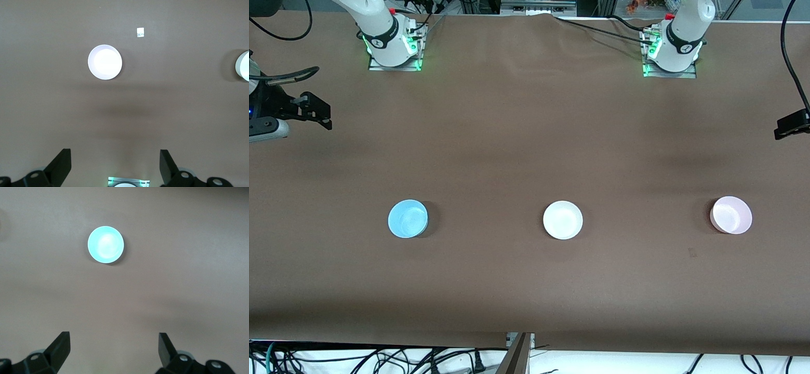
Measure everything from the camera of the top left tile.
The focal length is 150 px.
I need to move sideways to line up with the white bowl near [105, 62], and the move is 6.6 cm to the left.
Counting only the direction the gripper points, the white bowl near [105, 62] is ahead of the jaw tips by 41.7 cm.
